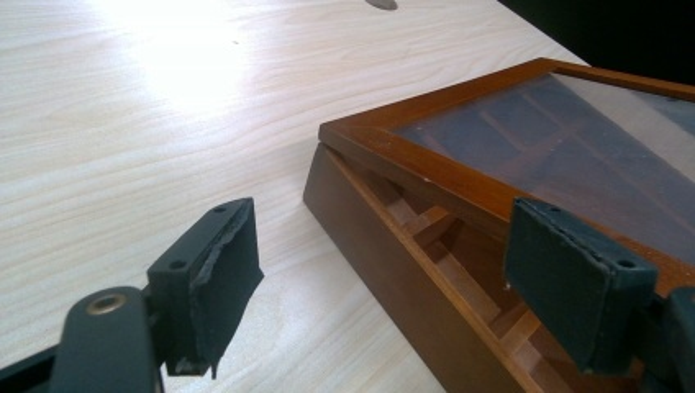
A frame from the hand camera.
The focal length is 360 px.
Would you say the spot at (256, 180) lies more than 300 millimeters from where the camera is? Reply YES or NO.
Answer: NO
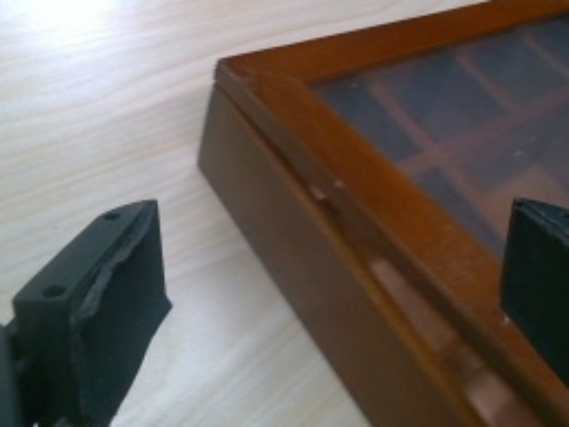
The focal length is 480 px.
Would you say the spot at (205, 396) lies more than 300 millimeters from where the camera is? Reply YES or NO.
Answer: NO
